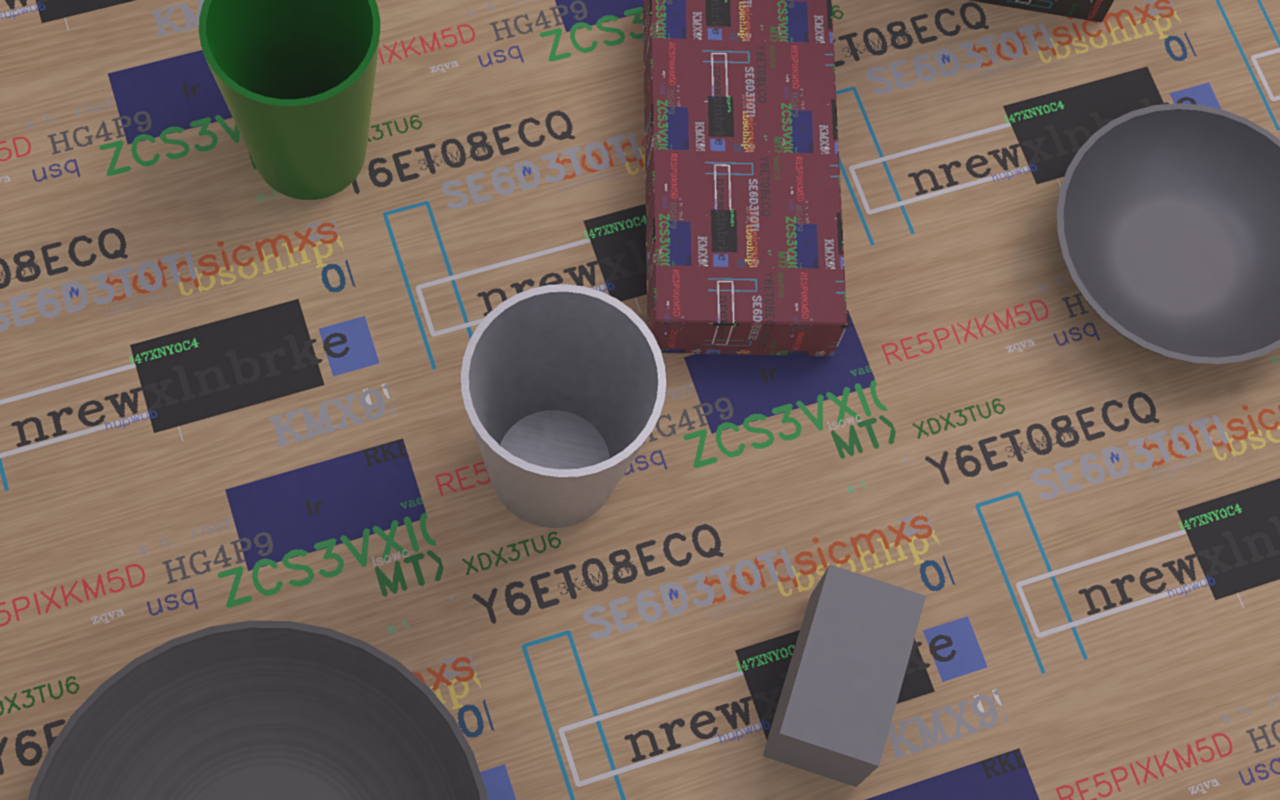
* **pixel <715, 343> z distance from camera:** 0.935 m
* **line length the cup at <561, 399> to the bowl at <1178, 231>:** 0.307 m
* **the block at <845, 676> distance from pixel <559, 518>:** 0.141 m
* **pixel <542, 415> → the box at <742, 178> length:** 0.139 m
